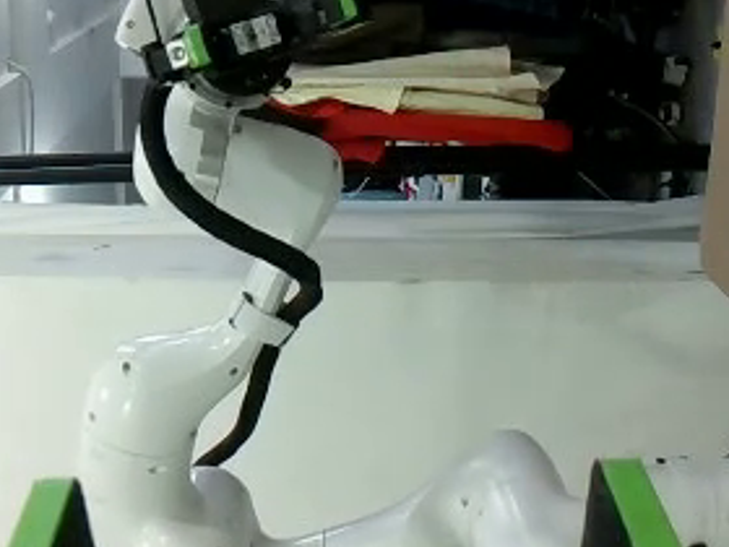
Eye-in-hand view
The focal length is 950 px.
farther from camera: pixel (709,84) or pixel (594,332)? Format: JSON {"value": "pixel (709,84)"}
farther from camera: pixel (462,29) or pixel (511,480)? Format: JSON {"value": "pixel (462,29)"}
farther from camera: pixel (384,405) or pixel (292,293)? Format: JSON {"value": "pixel (384,405)"}
